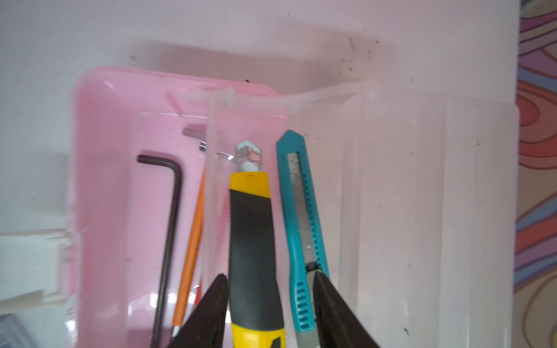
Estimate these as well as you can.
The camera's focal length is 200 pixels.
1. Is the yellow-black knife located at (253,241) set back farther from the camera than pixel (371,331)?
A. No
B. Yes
A. No
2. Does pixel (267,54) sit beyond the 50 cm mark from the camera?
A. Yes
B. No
B. No
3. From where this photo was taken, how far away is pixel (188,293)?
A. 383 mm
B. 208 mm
B. 208 mm
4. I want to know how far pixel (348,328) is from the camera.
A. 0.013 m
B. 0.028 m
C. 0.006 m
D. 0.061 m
D. 0.061 m
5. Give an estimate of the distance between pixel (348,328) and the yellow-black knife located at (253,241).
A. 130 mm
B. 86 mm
B. 86 mm
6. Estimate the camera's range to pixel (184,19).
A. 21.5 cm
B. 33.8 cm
A. 21.5 cm
